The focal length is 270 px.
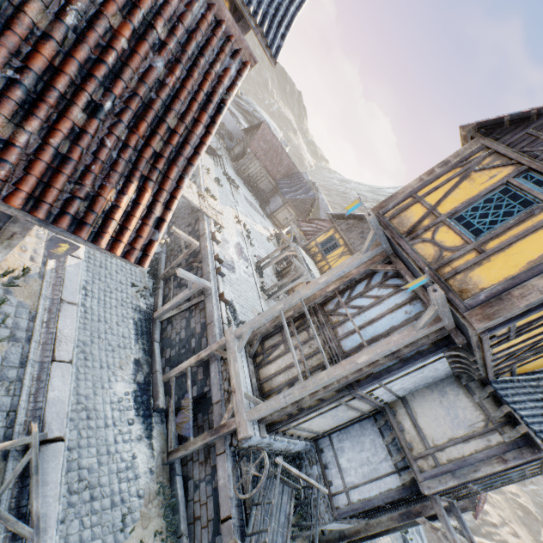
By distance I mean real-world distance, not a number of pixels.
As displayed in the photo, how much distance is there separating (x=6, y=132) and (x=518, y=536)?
227 feet

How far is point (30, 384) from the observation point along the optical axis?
4958mm

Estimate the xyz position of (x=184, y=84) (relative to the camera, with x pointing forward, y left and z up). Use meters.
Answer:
(3.89, 1.23, 2.64)

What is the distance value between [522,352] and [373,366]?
3325mm

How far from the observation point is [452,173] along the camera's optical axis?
6768 millimetres

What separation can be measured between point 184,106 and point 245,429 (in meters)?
7.61

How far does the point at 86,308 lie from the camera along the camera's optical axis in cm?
1041

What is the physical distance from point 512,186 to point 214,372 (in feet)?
31.6

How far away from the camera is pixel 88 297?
35.4ft

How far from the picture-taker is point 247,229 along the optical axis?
21.9 m

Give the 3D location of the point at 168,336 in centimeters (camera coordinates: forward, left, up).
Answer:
(1195, 446, -281)

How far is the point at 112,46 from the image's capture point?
3.17 meters

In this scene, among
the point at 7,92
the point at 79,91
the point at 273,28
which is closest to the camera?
the point at 7,92

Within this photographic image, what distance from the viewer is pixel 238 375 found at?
859 cm

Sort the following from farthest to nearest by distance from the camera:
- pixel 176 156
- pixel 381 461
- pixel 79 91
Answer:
pixel 381 461 > pixel 176 156 > pixel 79 91

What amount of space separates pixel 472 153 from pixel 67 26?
7.99 m

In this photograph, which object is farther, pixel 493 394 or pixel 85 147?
pixel 493 394

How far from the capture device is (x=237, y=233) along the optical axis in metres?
19.9

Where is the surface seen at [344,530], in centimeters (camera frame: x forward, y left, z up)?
(823, -220, -775)

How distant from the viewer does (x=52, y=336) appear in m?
5.69

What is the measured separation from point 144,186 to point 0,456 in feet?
15.3

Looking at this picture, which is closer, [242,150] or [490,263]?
[490,263]

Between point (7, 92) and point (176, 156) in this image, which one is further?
point (176, 156)
